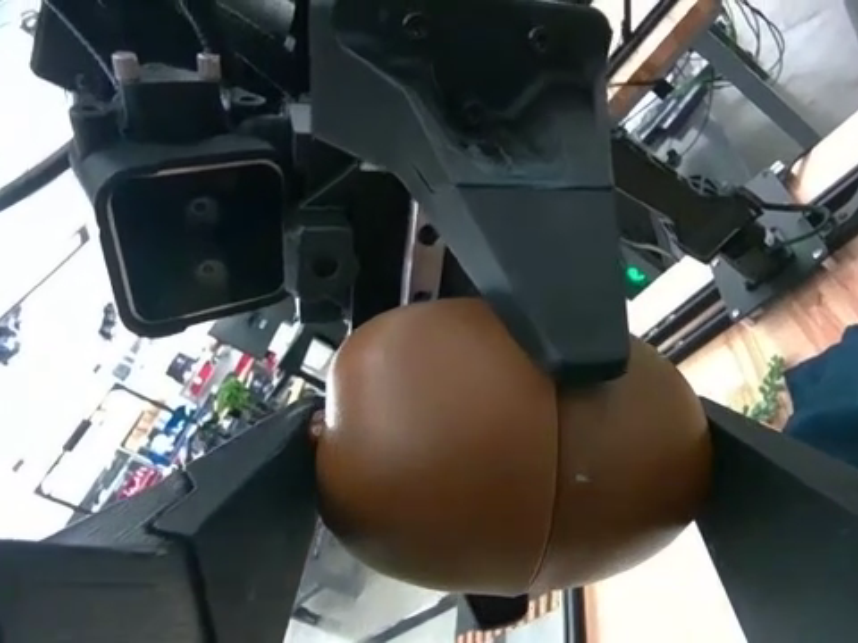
length (the brown ball): 6 cm
estimated width of the brown ball: 4 cm
depth of the brown ball: 8 cm
